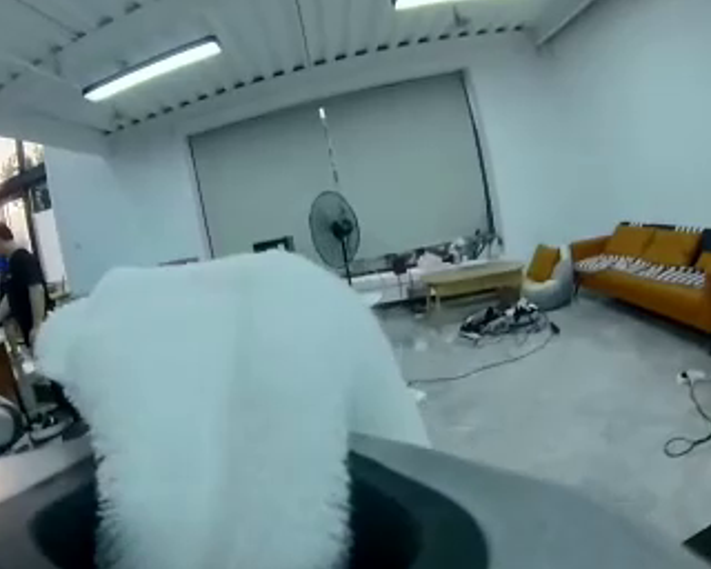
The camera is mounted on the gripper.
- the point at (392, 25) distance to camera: 292 cm
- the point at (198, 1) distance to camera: 153 cm
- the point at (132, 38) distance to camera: 160 cm
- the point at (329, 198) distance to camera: 338 cm
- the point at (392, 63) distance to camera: 351 cm
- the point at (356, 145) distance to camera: 388 cm
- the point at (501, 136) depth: 375 cm
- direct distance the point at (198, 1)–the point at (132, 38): 58 cm
